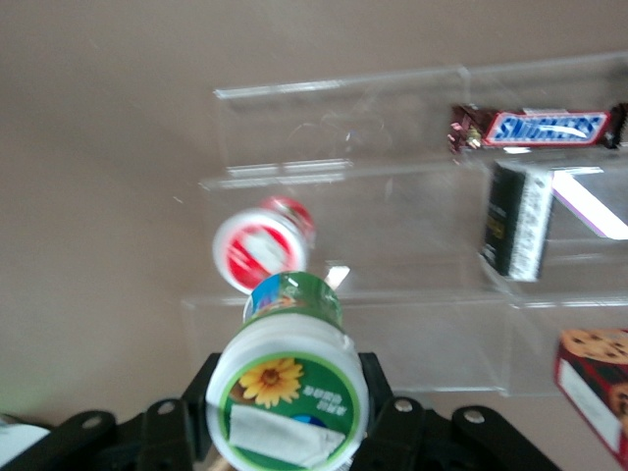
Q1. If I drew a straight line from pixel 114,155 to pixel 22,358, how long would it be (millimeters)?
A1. 307 mm.

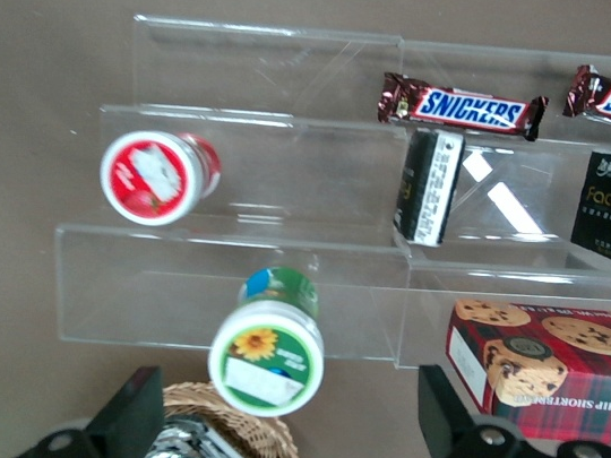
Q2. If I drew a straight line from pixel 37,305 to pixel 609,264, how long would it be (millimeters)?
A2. 520 mm.

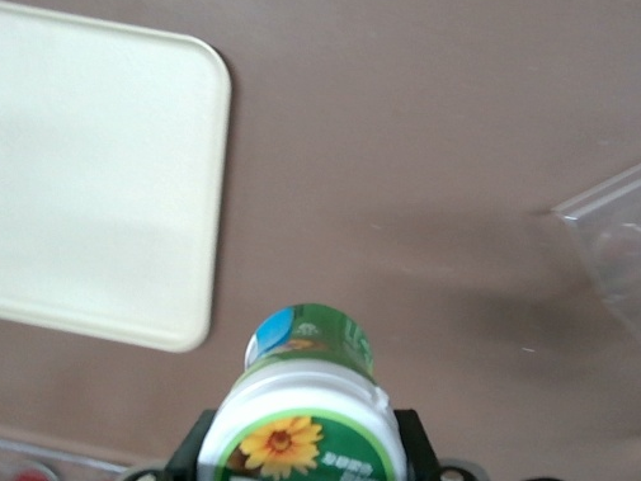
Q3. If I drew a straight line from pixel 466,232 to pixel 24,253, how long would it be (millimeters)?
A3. 392 mm.

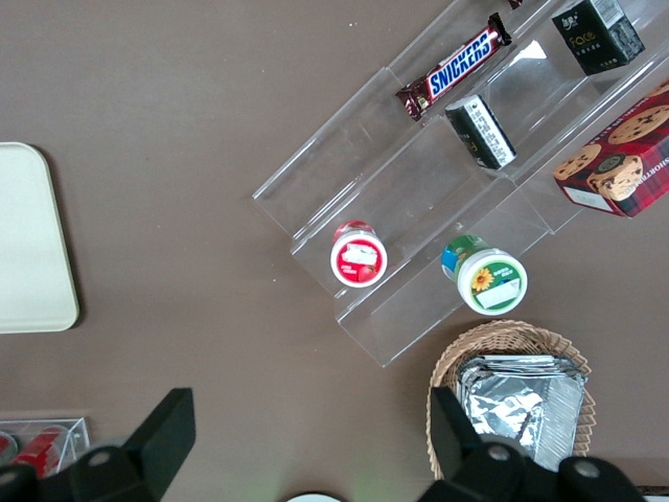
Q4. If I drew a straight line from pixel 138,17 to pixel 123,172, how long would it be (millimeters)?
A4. 192 mm.

